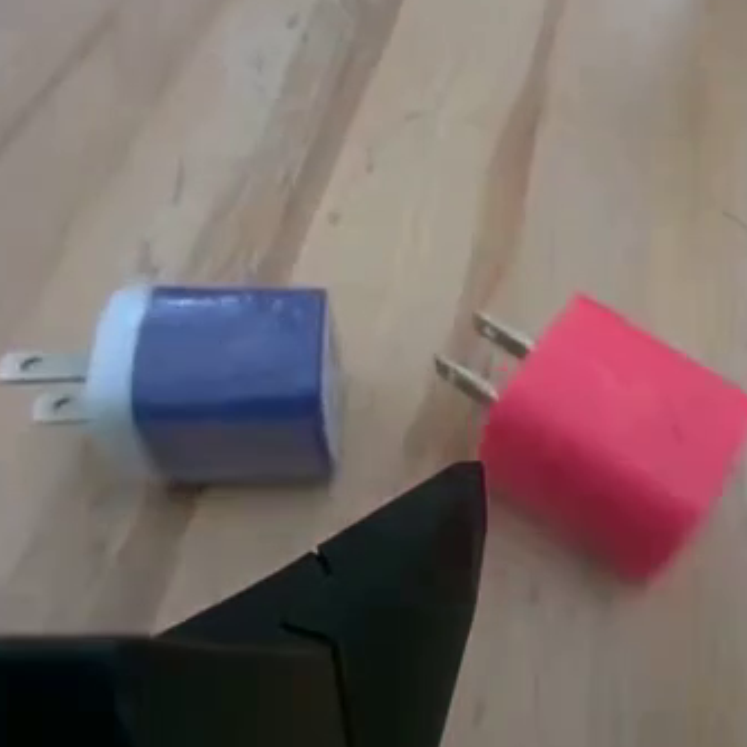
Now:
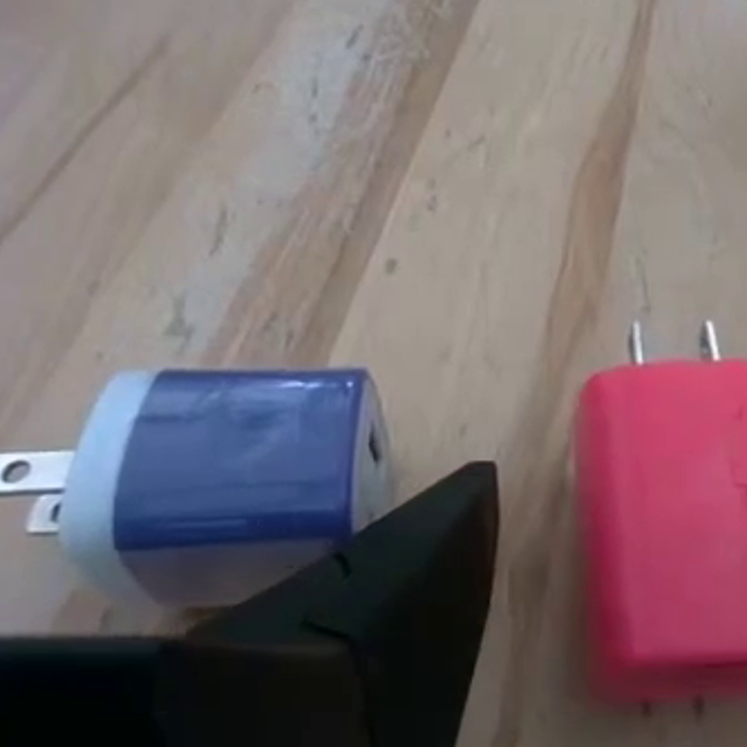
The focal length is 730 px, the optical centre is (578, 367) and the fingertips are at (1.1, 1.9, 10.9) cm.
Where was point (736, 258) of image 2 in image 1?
[629, 224]
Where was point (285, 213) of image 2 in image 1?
[238, 170]
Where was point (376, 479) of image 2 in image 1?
[335, 380]
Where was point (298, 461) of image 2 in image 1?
[278, 358]
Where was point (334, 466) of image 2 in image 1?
[307, 361]
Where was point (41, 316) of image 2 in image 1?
[23, 250]
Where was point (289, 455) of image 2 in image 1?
[270, 352]
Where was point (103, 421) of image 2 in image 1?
[116, 323]
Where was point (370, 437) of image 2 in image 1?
[330, 345]
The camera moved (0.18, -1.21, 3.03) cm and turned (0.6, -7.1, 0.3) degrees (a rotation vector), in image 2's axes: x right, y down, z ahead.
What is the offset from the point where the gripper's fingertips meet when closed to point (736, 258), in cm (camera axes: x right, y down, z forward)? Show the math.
In image 1: (629, 224)
Lens distortion: small
With the camera's turn undone = (629, 224) rotated by (-0.6, 7.1, -0.3) degrees = (720, 229)
Shift in y = 229 − 258 = -29 px
Pixels from centre = 229 − 367 = -138 px
Depth = (focal length × move down − pixels from centre × move ahead) ÷ shift = (730 × (-1.21) − (-138) × 3.03) ÷ (-29) = (-883.3 − (-418.14)) ÷ (-29) = -465.16 ÷ (-29) = 16.0 cm
Right of the camera = (x − centre x) × depth ÷ focal length = (736 − 578) × 16.0 ÷ 730 = 3.5 cm
Down from the camera = (y − centre y) × depth ÷ focal length = (258 − 367) × 16.0 ÷ 730 = -2.4 cm
From the fingertips = (right, down, depth) − fingertips = (3.5, -2.4, 16.0) − (1.1, 1.9, 10.9) = (2.4, -4.3, 5.1) cm
Would closing now pinch that exact spot? no
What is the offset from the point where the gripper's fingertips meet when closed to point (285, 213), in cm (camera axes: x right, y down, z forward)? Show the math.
In image 1: (238, 170)
Lens distortion: small
With the camera's turn undone = (238, 170) rotated by (-0.6, 7.1, -0.3) degrees = (342, 189)
Shift in x = 342 − 285 = 57 px
Pixels from centre = 342 − 578 = -236 px
Depth = (focal length × move right − pixels from centre × move ahead) ÷ shift = (730 × 0.18 − (-236) × 3.03) ÷ 57 = (131.4 − (-715.08)) ÷ 57 = 846.48 ÷ 57 = 14.9 cm
Right of the camera = (x − centre x) × depth ÷ focal length = (285 − 578) × 14.9 ÷ 730 = -6.0 cm
Down from the camera = (y − centre y) × depth ÷ focal length = (213 − 367) × 14.9 ÷ 730 = -3.1 cm
From the fingertips = (right, down, depth) − fingertips = (-6.0, -3.1, 14.9) − (1.1, 1.9, 10.9) = (-7.1, -5.0, 4.0) cm
Would closing now pinch that exact spot? no
